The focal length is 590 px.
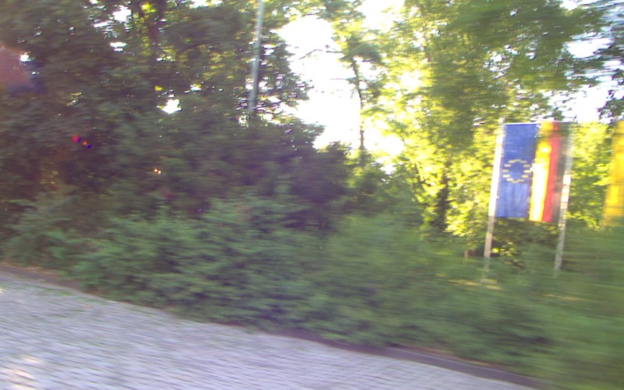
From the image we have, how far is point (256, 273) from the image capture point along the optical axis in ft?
31.9

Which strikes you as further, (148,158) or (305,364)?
(148,158)

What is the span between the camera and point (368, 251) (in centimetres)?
907

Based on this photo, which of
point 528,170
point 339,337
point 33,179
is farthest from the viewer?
point 528,170

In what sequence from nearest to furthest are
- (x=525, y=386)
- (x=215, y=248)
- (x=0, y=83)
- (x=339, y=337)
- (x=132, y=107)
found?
(x=525, y=386), (x=339, y=337), (x=215, y=248), (x=132, y=107), (x=0, y=83)

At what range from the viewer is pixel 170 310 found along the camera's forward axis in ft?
31.8

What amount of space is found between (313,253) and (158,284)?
2861 millimetres

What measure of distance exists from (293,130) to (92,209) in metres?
5.63

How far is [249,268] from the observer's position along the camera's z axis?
371 inches

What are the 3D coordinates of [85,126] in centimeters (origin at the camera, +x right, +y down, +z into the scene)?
(-497, -143, 1283)

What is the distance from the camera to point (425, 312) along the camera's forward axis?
867 centimetres

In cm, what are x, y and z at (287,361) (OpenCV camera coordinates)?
(-30, 197, 707)

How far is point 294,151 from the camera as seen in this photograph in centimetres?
1160

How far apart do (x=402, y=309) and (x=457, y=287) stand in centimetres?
123

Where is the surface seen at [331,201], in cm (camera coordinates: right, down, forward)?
(37, 13, 1146)

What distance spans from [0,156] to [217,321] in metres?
8.37

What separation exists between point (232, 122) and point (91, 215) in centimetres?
431

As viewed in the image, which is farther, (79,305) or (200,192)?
(200,192)

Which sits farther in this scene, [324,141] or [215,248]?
[324,141]

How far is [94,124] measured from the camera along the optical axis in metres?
13.1

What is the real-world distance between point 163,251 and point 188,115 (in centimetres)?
269

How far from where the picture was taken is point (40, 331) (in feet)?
23.7

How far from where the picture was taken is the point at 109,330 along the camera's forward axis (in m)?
7.84
